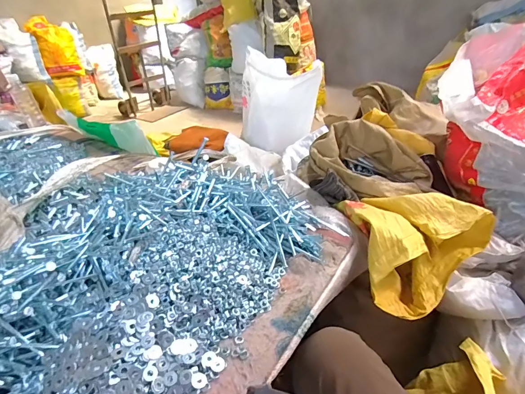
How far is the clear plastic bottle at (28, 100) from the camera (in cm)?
124.1
